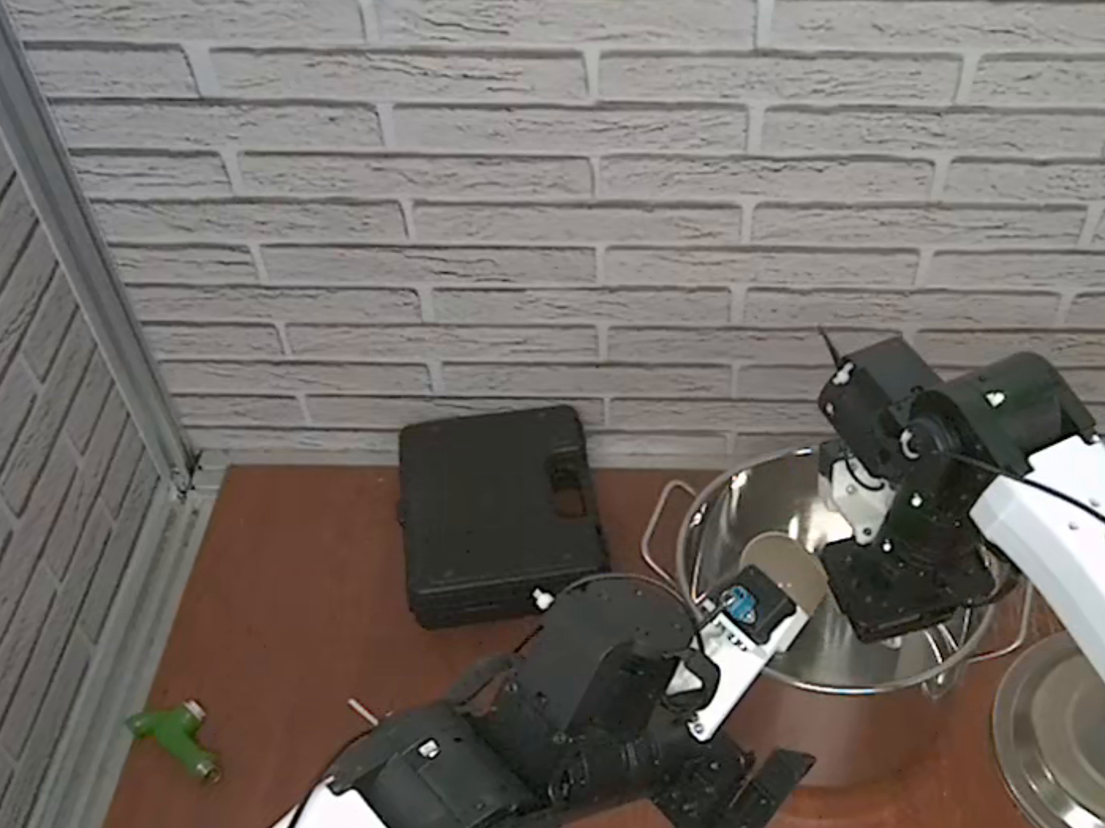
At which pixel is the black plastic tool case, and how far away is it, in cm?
(475, 490), 114.9 cm
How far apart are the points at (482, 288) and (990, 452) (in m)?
0.662
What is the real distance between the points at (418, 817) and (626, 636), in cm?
12.0
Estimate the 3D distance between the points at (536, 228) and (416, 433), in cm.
26.0
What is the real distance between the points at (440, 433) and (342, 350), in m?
0.128
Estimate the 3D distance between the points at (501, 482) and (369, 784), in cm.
68.8
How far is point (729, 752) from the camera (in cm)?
61.5
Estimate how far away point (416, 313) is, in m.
1.127
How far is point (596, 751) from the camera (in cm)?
56.5
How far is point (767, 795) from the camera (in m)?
0.623
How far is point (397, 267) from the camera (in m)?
1.085
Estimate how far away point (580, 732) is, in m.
0.534
